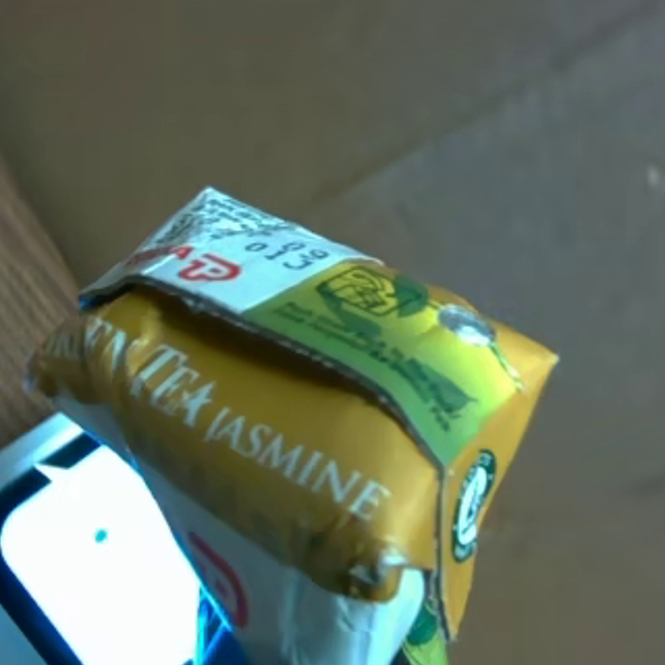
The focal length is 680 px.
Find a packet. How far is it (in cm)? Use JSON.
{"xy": [308, 393], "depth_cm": 6.6}
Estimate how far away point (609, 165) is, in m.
0.213
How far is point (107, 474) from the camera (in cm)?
18.4
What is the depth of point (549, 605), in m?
0.277
